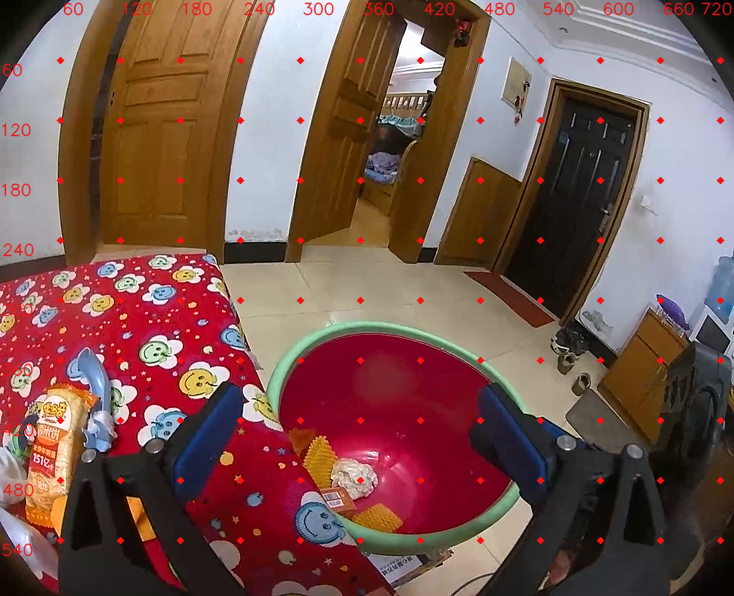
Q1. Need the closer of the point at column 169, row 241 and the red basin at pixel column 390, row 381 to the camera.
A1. The red basin at pixel column 390, row 381 sits closer.

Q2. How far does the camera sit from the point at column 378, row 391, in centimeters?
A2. Close to 36.0 cm.

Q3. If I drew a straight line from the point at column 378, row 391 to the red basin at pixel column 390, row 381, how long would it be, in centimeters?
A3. It's about 2.4 cm.

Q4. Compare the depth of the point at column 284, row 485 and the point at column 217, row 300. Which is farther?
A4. The point at column 217, row 300 is the farther one.

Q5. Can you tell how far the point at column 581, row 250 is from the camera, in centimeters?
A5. 174.3 cm.

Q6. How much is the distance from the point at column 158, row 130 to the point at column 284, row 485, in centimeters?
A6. It's about 171.6 cm.

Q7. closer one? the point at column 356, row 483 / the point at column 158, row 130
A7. The point at column 356, row 483 is nearer.

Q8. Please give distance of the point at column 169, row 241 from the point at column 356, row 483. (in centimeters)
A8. It's about 165.7 cm.

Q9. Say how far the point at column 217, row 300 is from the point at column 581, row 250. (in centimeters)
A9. 245.7 cm

